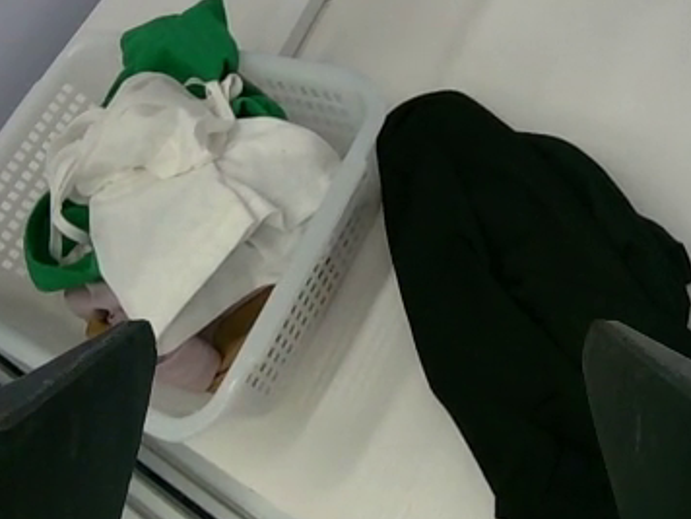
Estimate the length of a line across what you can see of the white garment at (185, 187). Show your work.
Physical size: about 14.2 cm
Opposite edges: (103, 275), (251, 118)
Apparent size = sqrt((251 - 103)^2 + (275 - 118)^2) = 216 px
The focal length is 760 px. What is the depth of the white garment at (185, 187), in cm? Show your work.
Depth = focal length * physical size / apparent size = 760 * 14.2 / 216 = 50.0 cm
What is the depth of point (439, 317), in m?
0.50
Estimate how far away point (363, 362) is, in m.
0.53
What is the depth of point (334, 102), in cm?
53.3
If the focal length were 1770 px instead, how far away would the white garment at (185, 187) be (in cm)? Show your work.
Depth = focal length * physical size / apparent size = 1770 * 14.2 / 216 = 116.4 cm
